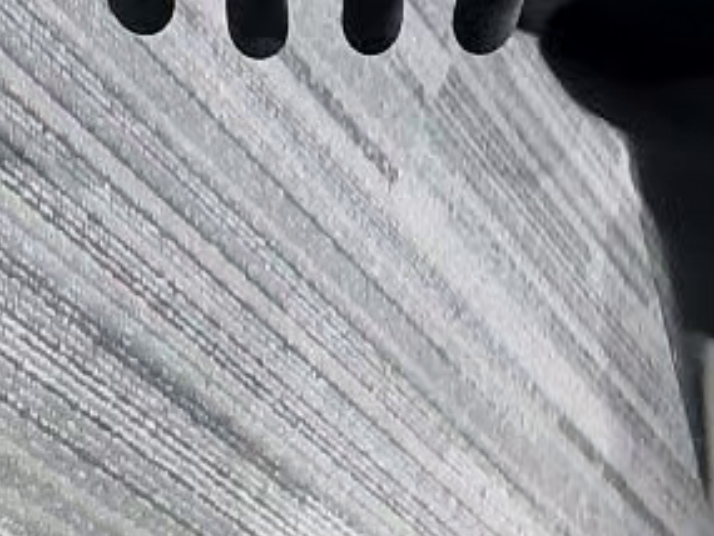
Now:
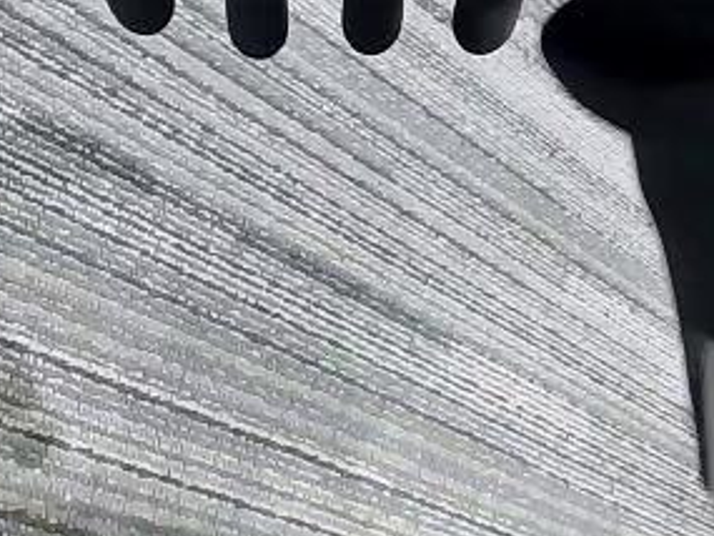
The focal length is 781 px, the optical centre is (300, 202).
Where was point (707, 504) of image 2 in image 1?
out of view
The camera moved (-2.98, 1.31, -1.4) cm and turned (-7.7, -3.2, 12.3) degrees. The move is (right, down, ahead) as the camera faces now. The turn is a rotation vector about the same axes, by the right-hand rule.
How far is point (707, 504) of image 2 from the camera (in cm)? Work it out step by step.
In image 1: out of view, so can't triangulate
Depth ≈ 53.9 cm
